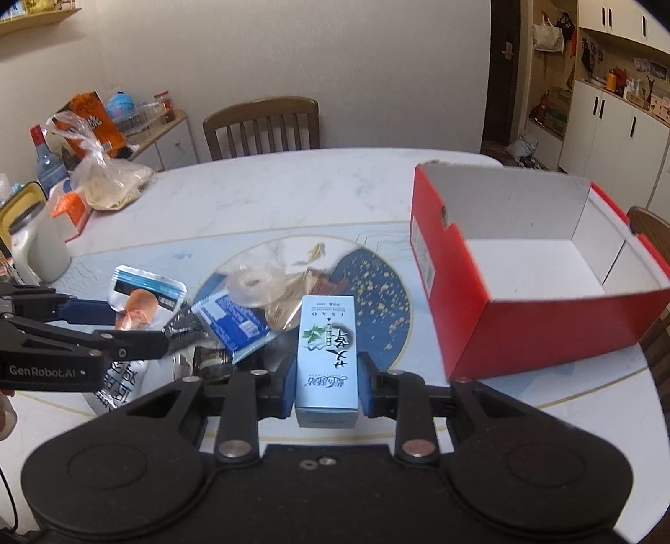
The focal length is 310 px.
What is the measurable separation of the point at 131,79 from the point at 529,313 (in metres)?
1.489

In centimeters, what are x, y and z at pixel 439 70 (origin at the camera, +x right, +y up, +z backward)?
(42.7, 85.2, -92.5)

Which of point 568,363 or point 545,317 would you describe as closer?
point 545,317

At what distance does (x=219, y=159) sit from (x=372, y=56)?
27.81 inches

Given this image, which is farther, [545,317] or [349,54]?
[349,54]

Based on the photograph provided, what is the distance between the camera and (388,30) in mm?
822

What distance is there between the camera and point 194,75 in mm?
920

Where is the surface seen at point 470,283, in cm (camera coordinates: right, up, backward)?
(9.3, 0.6, -18.9)

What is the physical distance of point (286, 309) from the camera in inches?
10.12

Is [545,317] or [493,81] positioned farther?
[493,81]

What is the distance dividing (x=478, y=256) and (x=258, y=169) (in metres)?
0.432

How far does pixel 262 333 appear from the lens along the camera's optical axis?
24.8 centimetres

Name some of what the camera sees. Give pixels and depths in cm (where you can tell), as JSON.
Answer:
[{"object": "clear tape roll", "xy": [256, 285]}, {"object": "blue packet", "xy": [233, 322], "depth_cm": 25.7}, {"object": "small pale blue carton", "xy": [329, 347], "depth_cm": 13.6}, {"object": "open red box", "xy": [540, 289], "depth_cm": 30.9}, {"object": "white jug", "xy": [38, 247]}, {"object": "plastic bag", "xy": [109, 184], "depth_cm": 51.0}]

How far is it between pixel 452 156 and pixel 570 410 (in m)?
0.543

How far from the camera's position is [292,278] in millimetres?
296

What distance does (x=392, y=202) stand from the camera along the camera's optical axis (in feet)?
1.448

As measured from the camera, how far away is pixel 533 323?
17.9cm

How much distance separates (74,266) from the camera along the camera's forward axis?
417mm
